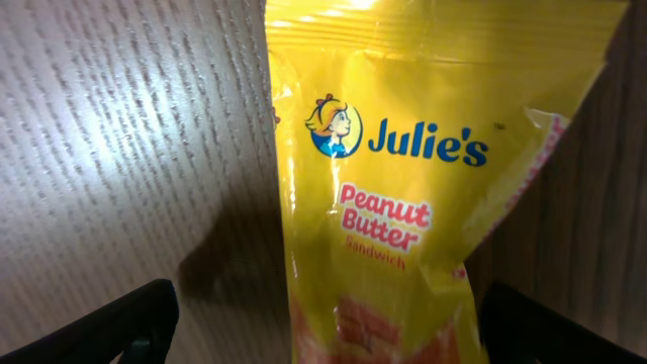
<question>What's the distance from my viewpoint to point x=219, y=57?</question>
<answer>It's roughly 8.1cm from the lens.</answer>
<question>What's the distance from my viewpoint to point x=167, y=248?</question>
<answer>9.8cm from the camera.</answer>
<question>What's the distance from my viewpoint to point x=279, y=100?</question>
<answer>7.6cm or so.</answer>
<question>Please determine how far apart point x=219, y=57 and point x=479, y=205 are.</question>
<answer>Estimated: 7.0cm.</answer>
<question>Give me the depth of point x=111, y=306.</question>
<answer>Around 7.4cm.</answer>
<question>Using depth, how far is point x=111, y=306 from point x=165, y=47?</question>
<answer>Somewhere around 6.3cm.</answer>
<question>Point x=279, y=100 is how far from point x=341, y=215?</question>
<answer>roughly 3.0cm</answer>
